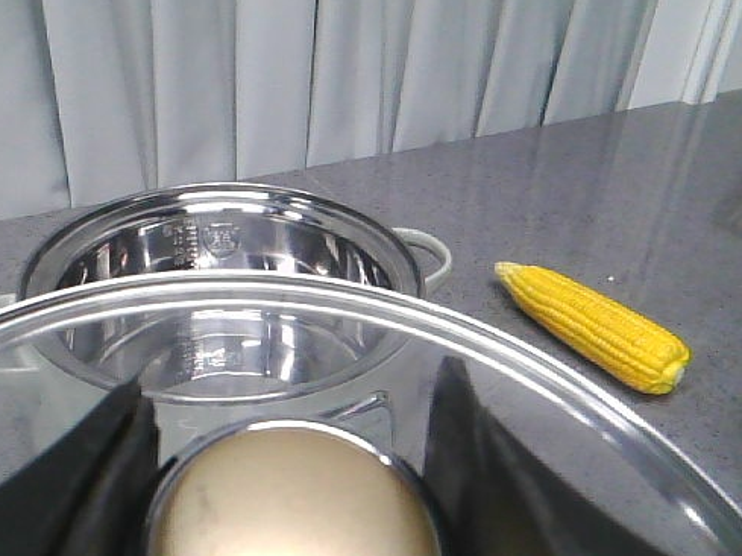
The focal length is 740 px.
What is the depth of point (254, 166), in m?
0.877
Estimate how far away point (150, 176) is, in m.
0.821
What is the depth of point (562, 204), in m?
0.853
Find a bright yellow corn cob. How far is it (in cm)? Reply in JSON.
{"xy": [615, 336], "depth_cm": 56.2}
